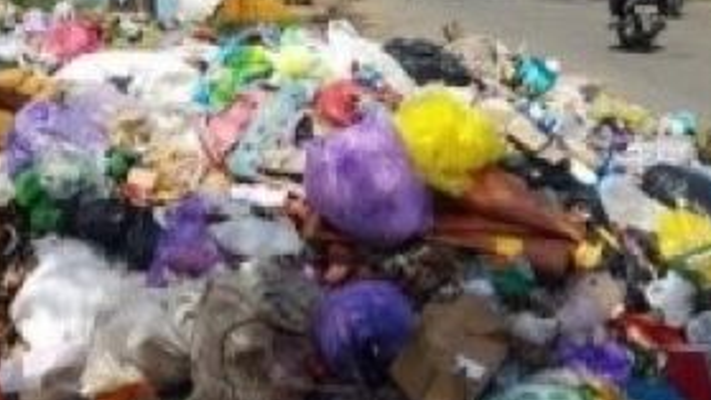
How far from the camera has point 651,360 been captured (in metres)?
6.01

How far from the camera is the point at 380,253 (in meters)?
6.49

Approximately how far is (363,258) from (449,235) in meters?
0.37

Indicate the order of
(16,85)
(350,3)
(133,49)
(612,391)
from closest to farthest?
(612,391), (16,85), (133,49), (350,3)

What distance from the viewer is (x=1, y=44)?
12.0 m

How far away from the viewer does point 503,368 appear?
5.71 meters

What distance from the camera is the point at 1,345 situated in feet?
21.8

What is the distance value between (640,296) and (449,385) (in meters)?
1.41

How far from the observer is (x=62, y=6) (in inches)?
658

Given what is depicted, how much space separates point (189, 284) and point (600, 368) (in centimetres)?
156

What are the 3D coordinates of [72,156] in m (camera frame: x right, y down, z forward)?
(-1.21, -0.18, 7.22)

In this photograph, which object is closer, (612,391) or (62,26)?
(612,391)

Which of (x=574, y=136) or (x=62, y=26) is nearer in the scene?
(x=574, y=136)

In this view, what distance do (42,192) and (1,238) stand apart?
0.26 metres

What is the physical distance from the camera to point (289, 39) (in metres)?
9.98

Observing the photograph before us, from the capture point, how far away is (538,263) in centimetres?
651

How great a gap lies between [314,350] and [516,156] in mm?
1997

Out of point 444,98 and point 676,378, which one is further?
point 444,98

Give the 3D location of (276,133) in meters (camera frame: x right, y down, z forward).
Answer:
(-0.36, -0.30, 7.77)

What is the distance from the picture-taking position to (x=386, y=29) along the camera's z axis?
27171mm

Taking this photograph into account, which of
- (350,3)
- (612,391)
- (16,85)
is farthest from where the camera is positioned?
(350,3)

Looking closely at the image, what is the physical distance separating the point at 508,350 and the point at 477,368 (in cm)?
27

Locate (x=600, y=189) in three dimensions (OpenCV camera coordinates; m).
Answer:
(1.09, -0.05, 7.65)
